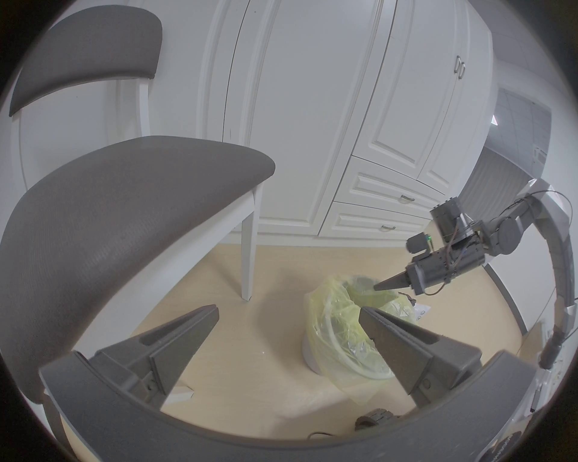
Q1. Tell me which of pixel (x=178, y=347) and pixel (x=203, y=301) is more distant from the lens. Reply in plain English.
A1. Pixel (x=203, y=301) is further.

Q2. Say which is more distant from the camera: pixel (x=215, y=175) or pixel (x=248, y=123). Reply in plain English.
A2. Pixel (x=248, y=123) is deeper.

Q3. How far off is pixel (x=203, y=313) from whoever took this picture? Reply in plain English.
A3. Estimated at 8.0 cm.

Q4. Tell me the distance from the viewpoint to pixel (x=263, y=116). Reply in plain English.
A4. Looks like 35.5 cm.

